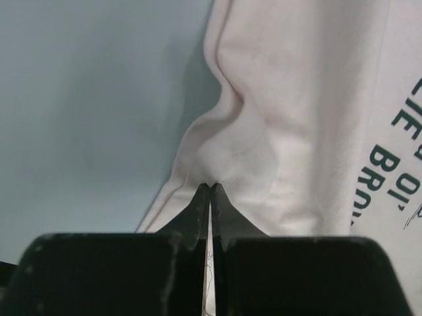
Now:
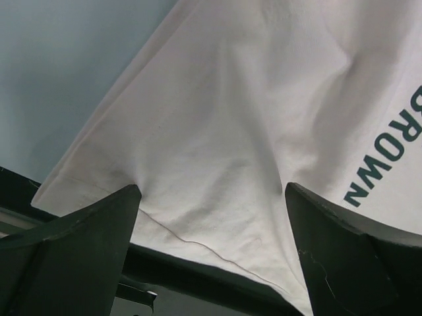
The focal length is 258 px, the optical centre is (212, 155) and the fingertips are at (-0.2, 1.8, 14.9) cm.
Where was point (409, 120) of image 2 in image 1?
[371, 174]
